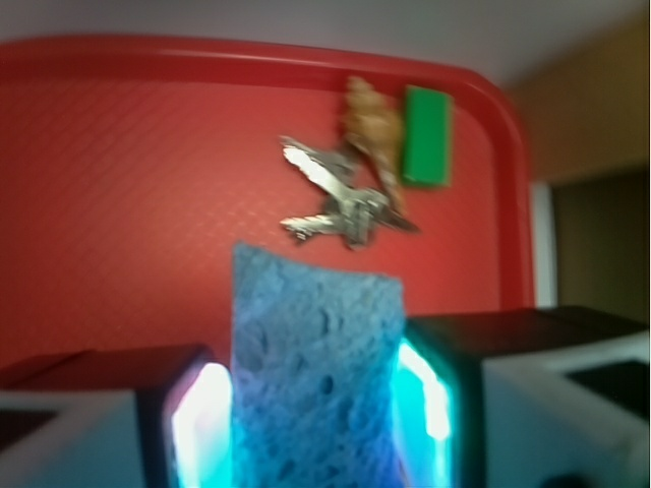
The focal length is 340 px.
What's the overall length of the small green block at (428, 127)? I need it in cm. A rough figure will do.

About 6 cm.

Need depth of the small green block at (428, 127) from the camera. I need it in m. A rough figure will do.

About 0.20 m.

